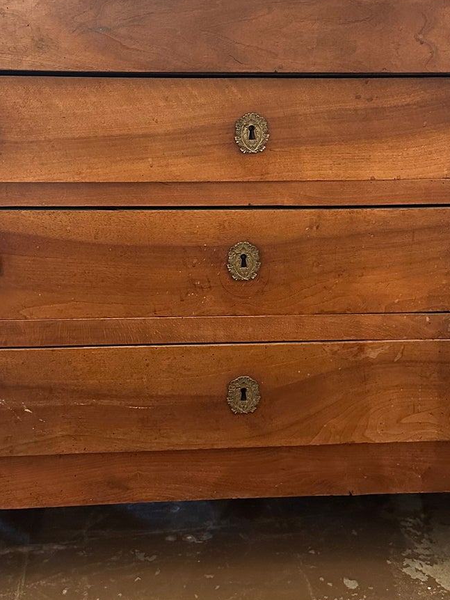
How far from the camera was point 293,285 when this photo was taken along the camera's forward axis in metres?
1.21

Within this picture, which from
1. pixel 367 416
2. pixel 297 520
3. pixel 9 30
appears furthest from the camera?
pixel 297 520

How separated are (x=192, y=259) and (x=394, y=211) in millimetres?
303

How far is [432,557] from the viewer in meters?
1.41

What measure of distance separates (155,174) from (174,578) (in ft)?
2.09

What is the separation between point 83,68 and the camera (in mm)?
1094

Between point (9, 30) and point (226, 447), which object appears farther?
point (226, 447)

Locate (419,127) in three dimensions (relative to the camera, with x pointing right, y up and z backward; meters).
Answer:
(0.28, 0.25, -1.16)

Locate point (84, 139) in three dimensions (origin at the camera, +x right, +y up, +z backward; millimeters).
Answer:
(-194, 222, -1125)

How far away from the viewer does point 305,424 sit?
4.15 feet

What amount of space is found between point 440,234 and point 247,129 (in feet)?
1.07

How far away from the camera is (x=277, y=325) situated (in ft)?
4.01

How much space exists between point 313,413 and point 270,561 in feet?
0.96

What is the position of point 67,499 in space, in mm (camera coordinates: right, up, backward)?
(-236, -294, -1284)

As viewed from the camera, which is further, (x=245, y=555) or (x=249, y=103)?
(x=245, y=555)

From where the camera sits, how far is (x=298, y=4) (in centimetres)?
109

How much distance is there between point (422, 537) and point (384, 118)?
0.74m

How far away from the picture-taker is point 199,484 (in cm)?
129

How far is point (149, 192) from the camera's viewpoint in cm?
116

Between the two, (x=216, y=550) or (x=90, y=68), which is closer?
(x=90, y=68)

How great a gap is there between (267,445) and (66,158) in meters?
0.52

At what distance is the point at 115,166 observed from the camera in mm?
1137

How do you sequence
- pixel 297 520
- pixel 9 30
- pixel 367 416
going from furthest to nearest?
pixel 297 520, pixel 367 416, pixel 9 30
